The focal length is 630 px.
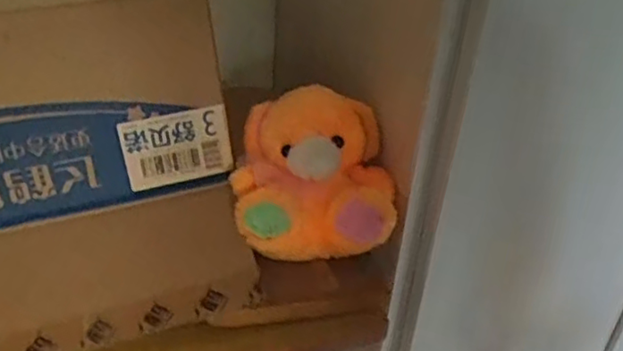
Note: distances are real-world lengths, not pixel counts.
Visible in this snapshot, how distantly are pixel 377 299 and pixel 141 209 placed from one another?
0.251m

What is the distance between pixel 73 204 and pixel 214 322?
0.183 metres

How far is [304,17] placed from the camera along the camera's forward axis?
0.977 meters

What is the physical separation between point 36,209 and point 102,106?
0.392 ft

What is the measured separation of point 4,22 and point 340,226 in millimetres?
344

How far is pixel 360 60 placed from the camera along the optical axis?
1032mm

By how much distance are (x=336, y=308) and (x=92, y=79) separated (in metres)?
0.312

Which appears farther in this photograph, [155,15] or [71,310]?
[71,310]

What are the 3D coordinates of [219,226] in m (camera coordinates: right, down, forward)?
(-0.095, 0.053, 0.653)

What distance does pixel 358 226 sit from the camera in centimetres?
60.1

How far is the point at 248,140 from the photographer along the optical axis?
64.7 cm

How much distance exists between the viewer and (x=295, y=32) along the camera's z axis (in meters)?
1.020

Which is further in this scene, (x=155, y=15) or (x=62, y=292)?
(x=62, y=292)

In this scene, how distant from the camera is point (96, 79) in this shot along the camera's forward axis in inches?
23.02

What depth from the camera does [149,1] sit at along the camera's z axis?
0.554 metres

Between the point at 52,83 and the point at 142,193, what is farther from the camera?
the point at 142,193

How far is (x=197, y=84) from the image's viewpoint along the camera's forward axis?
60.9cm

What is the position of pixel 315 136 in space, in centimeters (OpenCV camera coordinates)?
(0.4, -3.9, 62.9)

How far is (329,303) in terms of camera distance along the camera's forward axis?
0.599 metres

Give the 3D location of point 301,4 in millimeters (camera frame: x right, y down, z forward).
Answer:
(-15, -258, 955)

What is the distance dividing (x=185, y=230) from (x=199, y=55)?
17.9cm
